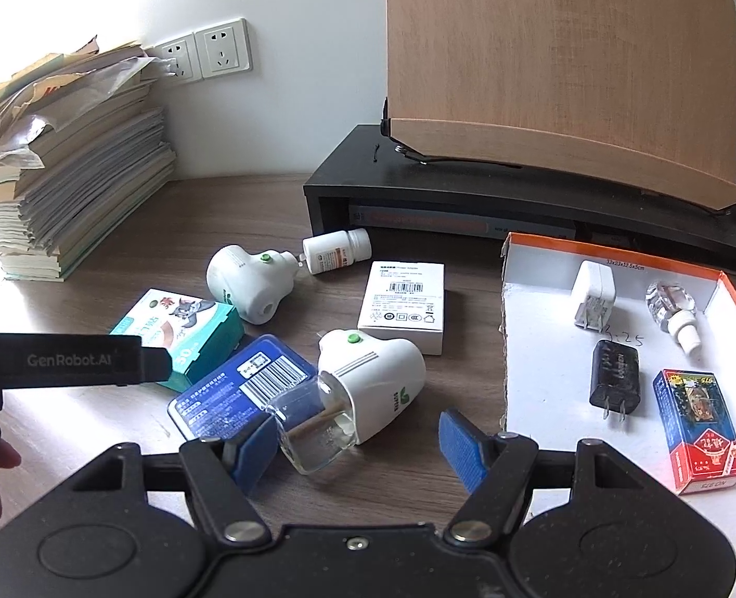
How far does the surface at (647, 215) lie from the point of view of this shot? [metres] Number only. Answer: 0.272
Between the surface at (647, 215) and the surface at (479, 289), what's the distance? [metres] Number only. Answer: 0.174
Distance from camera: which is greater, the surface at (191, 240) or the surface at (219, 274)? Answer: surface at (191, 240)
